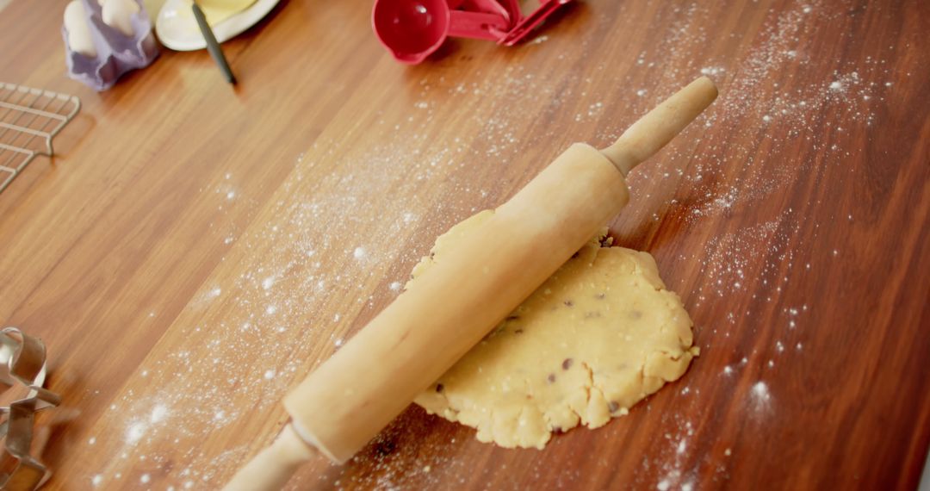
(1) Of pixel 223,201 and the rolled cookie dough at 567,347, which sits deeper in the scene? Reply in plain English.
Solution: Pixel 223,201.
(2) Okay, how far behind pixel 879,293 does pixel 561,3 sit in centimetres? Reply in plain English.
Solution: Close to 22.7 centimetres.
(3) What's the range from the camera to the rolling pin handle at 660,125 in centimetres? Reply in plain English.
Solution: It's 67.5 centimetres away.
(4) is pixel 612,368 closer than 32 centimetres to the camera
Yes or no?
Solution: no
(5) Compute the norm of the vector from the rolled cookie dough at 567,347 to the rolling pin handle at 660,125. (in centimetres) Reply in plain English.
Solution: Close to 17.4 centimetres.
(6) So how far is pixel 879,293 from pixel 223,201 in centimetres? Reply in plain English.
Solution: Somewhere around 52.6 centimetres.
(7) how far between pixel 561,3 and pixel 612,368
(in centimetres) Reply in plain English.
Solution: 38.3 centimetres or so.
